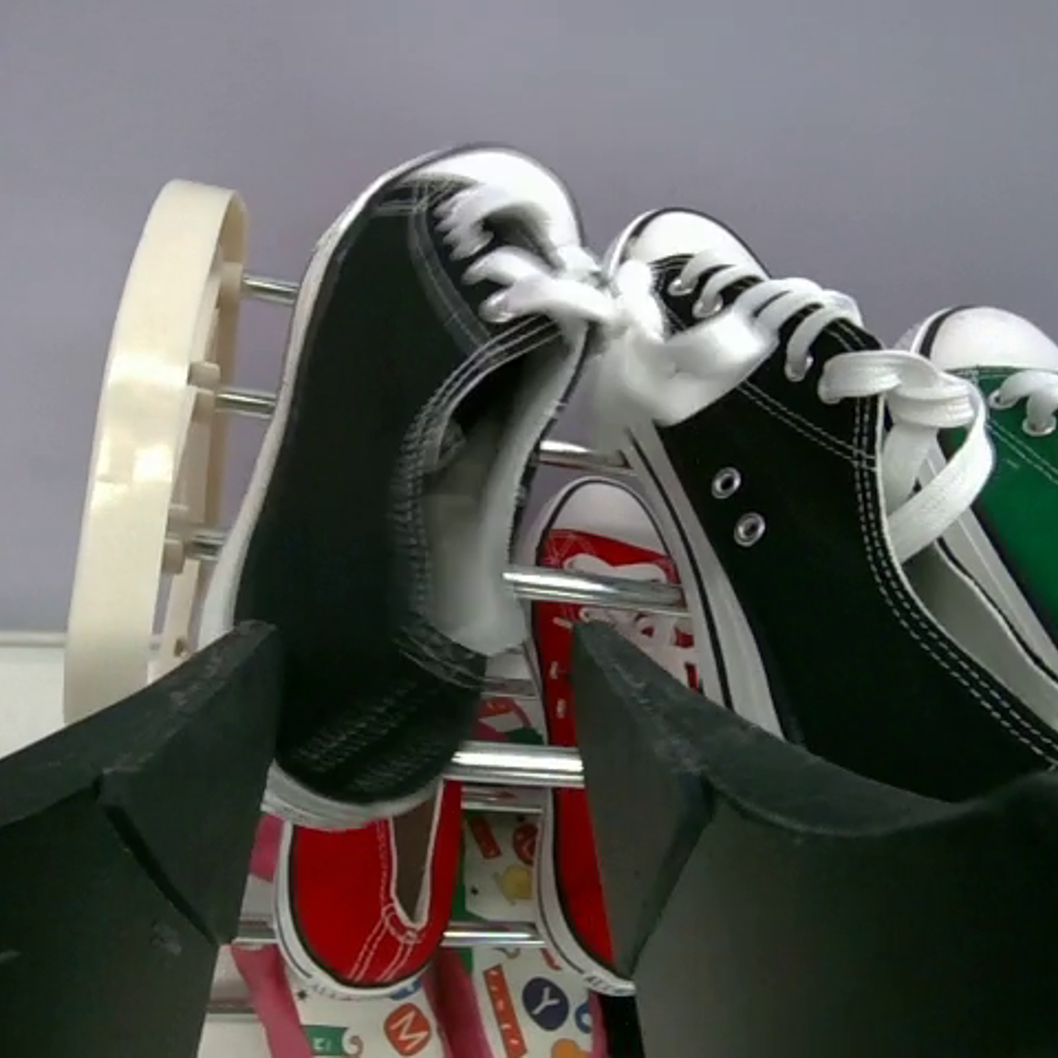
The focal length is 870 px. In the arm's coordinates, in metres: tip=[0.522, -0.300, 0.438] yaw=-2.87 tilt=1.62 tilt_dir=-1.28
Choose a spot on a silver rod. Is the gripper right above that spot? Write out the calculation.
Silver rod: pixel (483, 761)
Where the gripper would land: (417, 650)
Offset right in the image ≈ 0.032 m
Offset up in the image ≈ 0.014 m, ignoring height (the point only appears below the landing spot because of the viewpoint)
Image right, in the arm's axes = (cos(yaw), sin(yaw)) = (cos(-2.87), sin(-2.87)) = (-0.963, -0.268)
Image up, in the arm's axes = (-sin(yaw), cos(yaw)) = (0.268, -0.963)
Move = offset right × image right + offset up × image up = 0.032 × (-0.963, -0.268) + 0.014 × (0.268, -0.963) = (-0.027, -0.022) m
New position = tip + move = (0.522, -0.300) + (-0.027, -0.022) = (0.495, -0.322) m
Length of the move = √((-0.027)² + (-0.022)²) = 0.035 m
Lined up (within 0.02 m)? 0.035 ≥ 0.02, so no
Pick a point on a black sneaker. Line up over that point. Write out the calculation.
Black sneaker: pixel (783, 430)
Where the gripper would land: (417, 650)
Offset right in the image ≈ 0.093 m
Offset up in the image ≈ 0.081 m
Image right, in the arm's axes = (cos(yaw), sin(yaw)) = (cos(-2.87), sin(-2.87)) = (-0.963, -0.268)
Image up, in the arm's axes = (-sin(yaw), cos(yaw)) = (0.268, -0.963)
Move = offset right × image right + offset up × image up = 0.093 × (-0.963, -0.268) + 0.081 × (0.268, -0.963) = (-0.068, -0.103) m
New position = tip + move = (0.522, -0.300) + (-0.068, -0.103) = (0.454, -0.403) m
Length of the move = √((-0.068)² + (-0.103)²) = 0.123 m
Lined up before moving (within 0.02 m)? 0.123 ≥ 0.02, so no
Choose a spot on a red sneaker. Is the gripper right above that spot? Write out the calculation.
Red sneaker: pixel (596, 527)
Where the gripper would land: (417, 650)
Offset right in the image ≈ 0.130 m
Offset up in the image ≈ 0.210 m
Image right, in the arm's axes = (cos(yaw), sin(yaw)) = (cos(-2.87), sin(-2.87)) = (-0.963, -0.268)
Image up, in the arm's axes = (-sin(yaw), cos(yaw)) = (0.268, -0.963)
Move = offset right × image right + offset up × image up = 0.130 × (-0.963, -0.268) + 0.210 × (0.268, -0.963) = (-0.069, -0.237) m
New position = tip + move = (0.522, -0.300) + (-0.069, -0.237) = (0.453, -0.537) m
Length of the move = √((-0.069)² + (-0.237)²) = 0.247 m
Lined up (within 0.02 m)? 0.247 ≥ 0.02, so no
